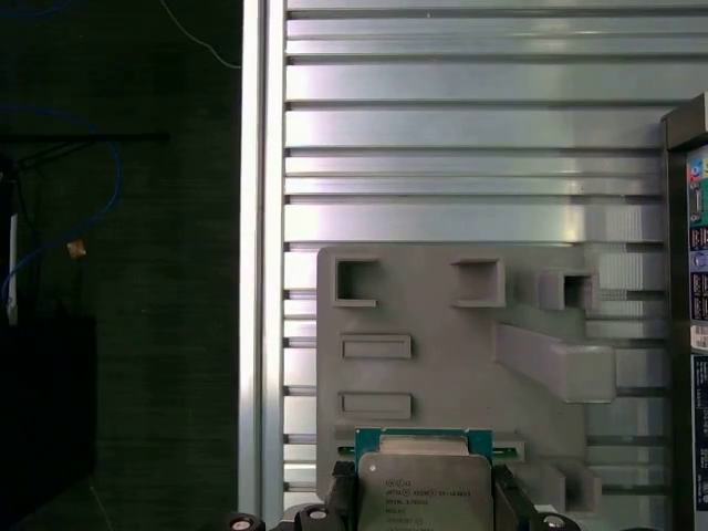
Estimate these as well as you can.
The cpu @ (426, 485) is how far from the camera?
5.0 inches
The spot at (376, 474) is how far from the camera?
5.1 inches
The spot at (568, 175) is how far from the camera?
14.3 inches
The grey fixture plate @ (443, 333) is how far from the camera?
13.9 inches
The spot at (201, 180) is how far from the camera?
47.7 inches
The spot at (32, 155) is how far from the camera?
46.7 inches
